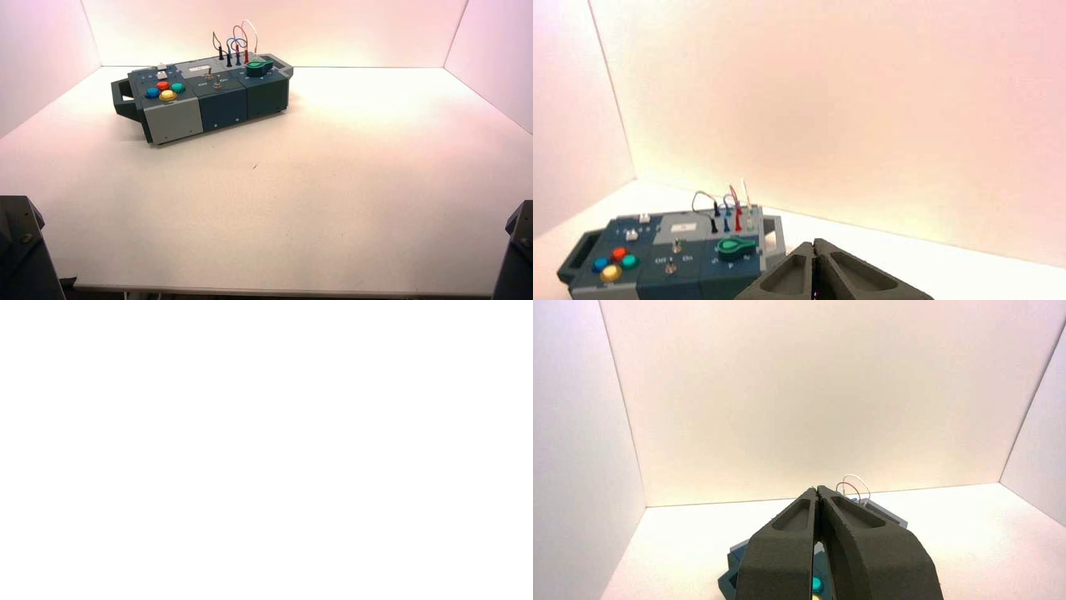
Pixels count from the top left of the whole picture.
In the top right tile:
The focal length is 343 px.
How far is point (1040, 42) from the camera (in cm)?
53.0
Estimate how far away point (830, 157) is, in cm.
77.0
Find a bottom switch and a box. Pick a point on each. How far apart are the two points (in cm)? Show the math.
Bottom switch: at (671, 267), depth ≈ 57.8 cm
Box: at (668, 292), depth ≈ 55.2 cm
Gap in the image plane ≈ 3.5 cm
Depth gap = 57.8 - 55.2 = 2.6 cm
Total distance = √(gap in the image plane² + depth gap²) = √(3.5² + 2.6²) = 4.4 cm
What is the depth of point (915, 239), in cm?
77.9
